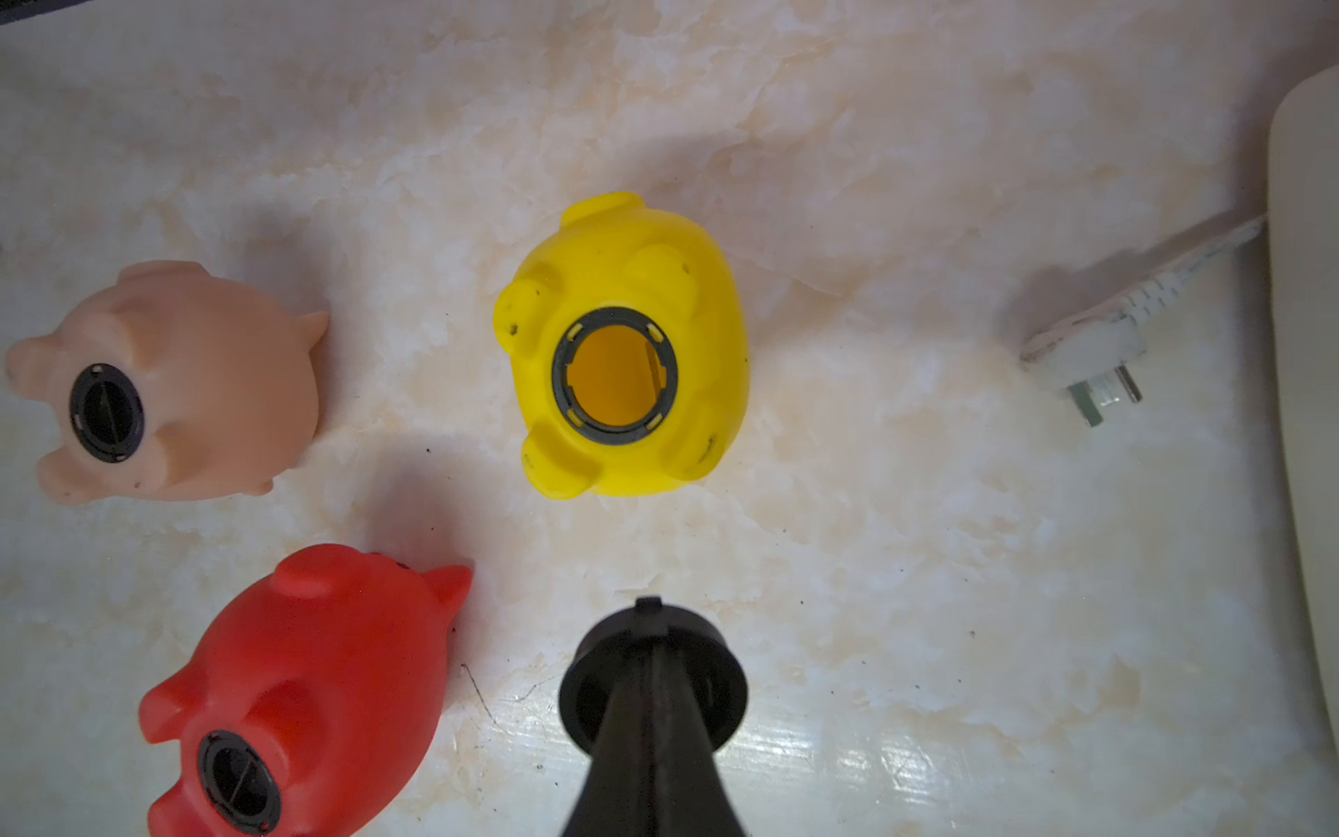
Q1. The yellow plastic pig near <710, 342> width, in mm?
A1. 88

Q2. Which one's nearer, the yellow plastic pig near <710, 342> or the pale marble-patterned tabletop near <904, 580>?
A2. yellow plastic pig

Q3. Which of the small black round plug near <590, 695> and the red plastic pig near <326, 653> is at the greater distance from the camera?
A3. red plastic pig

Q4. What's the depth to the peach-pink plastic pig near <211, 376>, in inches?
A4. 8.9

